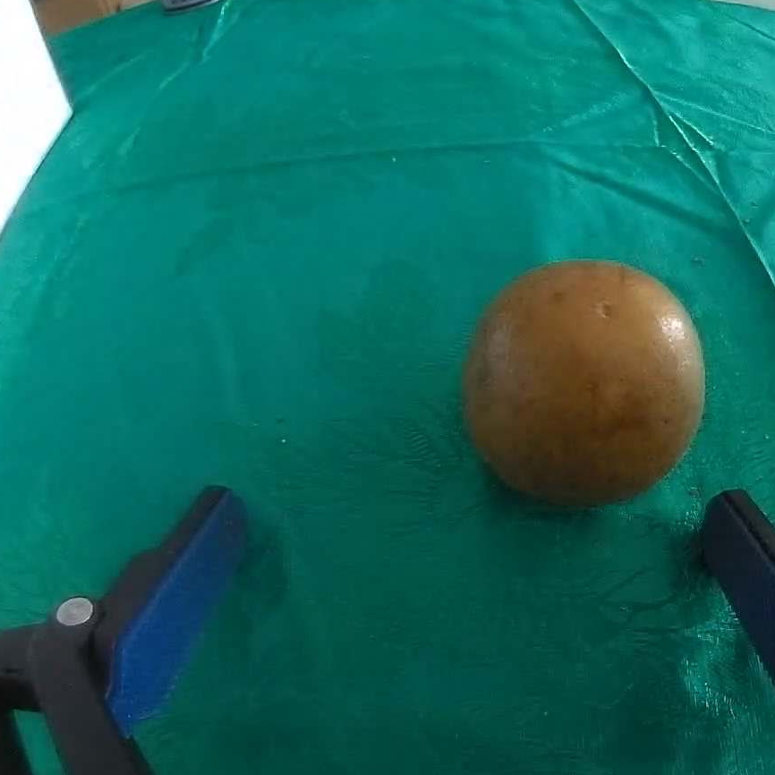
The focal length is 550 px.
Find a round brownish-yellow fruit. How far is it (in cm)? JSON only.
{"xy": [583, 381], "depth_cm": 8.6}
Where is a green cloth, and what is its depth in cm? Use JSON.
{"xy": [454, 693], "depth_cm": 9.0}
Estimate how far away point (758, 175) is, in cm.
18.3
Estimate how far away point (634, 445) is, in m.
0.088
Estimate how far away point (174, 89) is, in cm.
23.5
